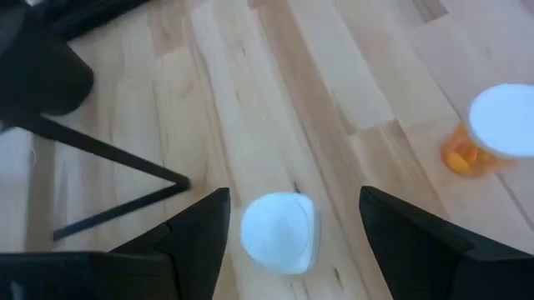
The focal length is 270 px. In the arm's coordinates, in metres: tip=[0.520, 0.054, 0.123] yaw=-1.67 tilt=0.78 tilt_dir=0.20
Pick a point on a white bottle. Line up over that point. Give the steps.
White bottle: pixel (279, 232)
Where the gripper would land: (308, 214)
Error right in the image ≈ -0.015 m
Error up in the image ≈ -0.009 m
Image right, in the arm's axes = (cos(yaw), sin(yaw)) = (cos(-1.67), sin(-1.67)) = (-0.099, -0.995)
Image up, in the arm's axes = (-sin(yaw), cos(yaw)) = (0.995, -0.099)
Move = error right * image right + error up * image up = -0.015 * (-0.099, -0.995) + (-0.009) * (0.995, -0.099) = (-0.007, 0.016) m
New position = tip + move = (0.520, 0.054) + (-0.007, 0.016) = (0.513, 0.070) m
Length of the move = sqrt((-0.007)^2 + 0.016^2) = 0.017 m
Lined up before the move (within 0.02 m)? 0.017 < 0.02, so yes
